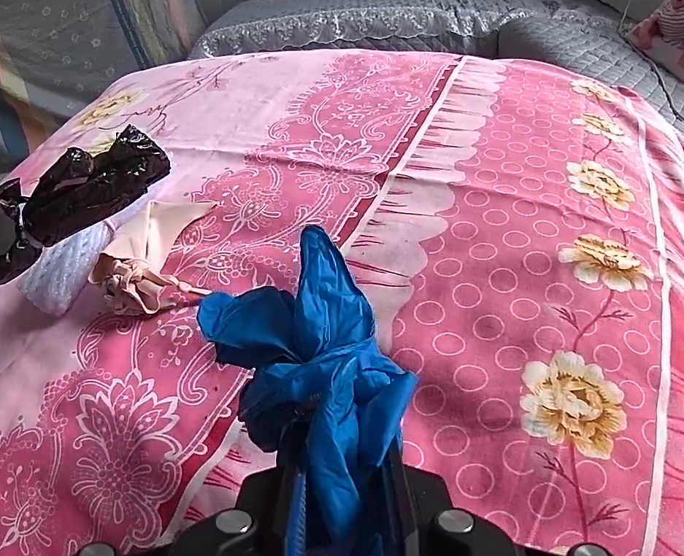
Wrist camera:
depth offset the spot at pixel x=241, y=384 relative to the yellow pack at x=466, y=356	No yellow pack in this image
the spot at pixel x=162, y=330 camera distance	9.4 inches
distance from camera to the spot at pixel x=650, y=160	11.7 inches
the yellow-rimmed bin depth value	Yellow-rimmed bin not visible
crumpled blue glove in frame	True
